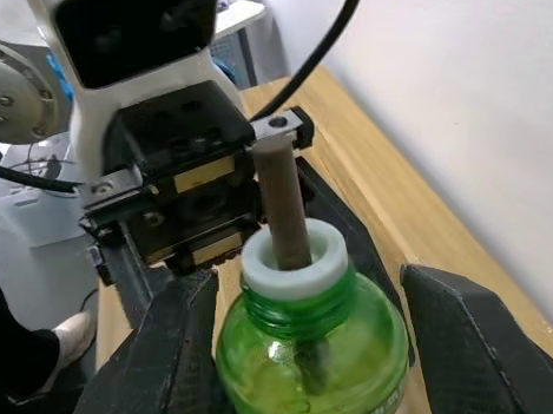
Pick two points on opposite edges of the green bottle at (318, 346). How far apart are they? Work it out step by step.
Actual size ≈ 4.1 cm
Edges: (226, 390), (395, 311)
Size in the image = √((395 − 226)² + (390 − 311)²) = 187 px
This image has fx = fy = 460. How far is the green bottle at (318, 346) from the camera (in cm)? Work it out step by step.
Distance from the camera = focal length × actual size / size in the image = 460 × 4.1 / 187 = 10.1 cm
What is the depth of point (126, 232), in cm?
13.9
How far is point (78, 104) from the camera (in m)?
0.13
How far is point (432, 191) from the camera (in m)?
0.41
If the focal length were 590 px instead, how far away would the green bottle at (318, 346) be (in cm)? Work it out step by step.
Distance from the camera = focal length × actual size / size in the image = 590 × 4.1 / 187 = 12.9 cm
